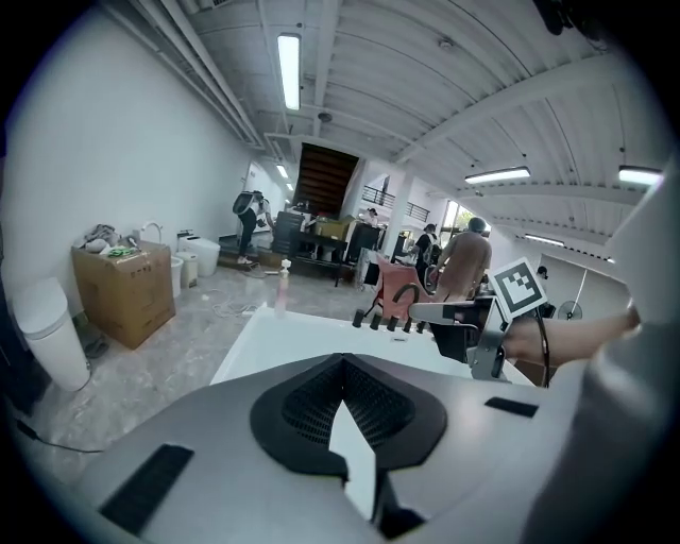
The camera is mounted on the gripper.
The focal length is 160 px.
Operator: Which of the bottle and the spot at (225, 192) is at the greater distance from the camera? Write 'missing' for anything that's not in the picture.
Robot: The spot at (225, 192)
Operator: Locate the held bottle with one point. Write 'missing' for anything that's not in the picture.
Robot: missing
